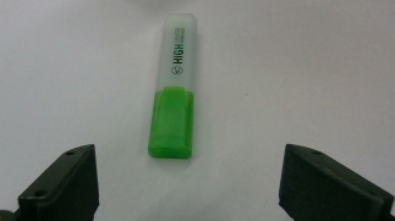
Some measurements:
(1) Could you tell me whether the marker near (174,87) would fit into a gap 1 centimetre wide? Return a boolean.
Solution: false
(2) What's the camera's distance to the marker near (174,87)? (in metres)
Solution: around 0.170 metres
